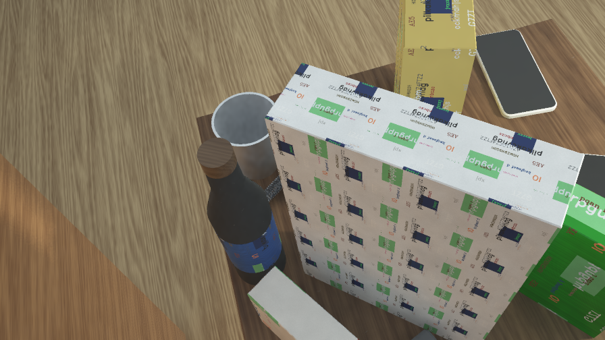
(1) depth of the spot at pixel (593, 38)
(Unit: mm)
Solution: 1902 mm.
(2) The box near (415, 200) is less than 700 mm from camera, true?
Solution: Yes.
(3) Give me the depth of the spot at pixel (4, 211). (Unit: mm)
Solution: 702 mm.
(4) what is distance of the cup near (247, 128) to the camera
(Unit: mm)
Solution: 701 mm.
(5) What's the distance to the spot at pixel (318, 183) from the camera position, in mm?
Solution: 422 mm.
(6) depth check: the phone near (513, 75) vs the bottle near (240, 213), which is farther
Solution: The phone.
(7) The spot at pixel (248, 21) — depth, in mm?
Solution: 2120 mm.
